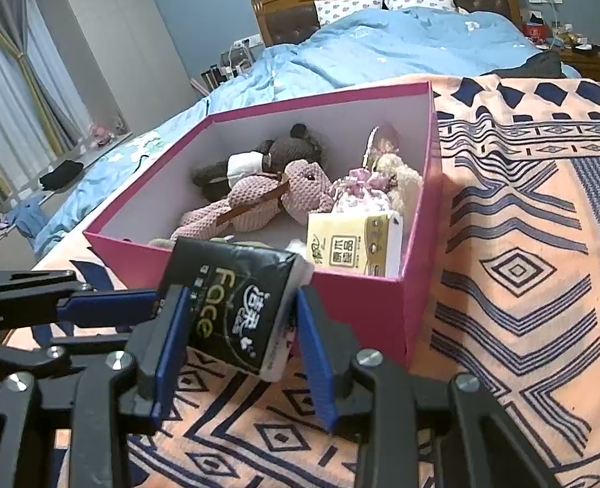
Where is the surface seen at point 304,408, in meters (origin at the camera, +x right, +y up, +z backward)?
(0.007, -0.115, -0.220)

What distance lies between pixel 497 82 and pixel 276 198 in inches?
16.19

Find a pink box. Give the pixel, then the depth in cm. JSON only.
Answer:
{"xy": [376, 301], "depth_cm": 16.2}

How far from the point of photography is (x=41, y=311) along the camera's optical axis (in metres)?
0.133

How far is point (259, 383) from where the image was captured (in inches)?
9.53

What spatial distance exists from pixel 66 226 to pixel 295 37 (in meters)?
1.929

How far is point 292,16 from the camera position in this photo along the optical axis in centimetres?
194.5

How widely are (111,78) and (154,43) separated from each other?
58.9 cm

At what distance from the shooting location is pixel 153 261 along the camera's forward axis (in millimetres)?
239

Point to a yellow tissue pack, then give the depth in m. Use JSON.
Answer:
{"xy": [354, 245], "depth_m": 0.245}

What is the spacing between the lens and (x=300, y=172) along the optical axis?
32.7cm

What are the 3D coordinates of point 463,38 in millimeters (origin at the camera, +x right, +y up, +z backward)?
(738, 822, -1131)

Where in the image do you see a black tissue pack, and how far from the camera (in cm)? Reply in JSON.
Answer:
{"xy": [243, 306], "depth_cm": 12.1}

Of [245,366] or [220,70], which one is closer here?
[245,366]

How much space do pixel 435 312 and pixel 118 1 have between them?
118.40 inches

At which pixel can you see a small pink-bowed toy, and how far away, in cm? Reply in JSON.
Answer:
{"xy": [359, 190], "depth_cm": 29.7}

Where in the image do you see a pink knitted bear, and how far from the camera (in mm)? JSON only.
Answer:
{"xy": [254, 206], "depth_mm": 326}

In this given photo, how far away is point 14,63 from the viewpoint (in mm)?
1592

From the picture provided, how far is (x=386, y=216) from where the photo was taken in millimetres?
232

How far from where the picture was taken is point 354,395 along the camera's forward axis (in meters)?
0.076

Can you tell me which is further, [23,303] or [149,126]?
[149,126]

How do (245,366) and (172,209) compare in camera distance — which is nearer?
(245,366)
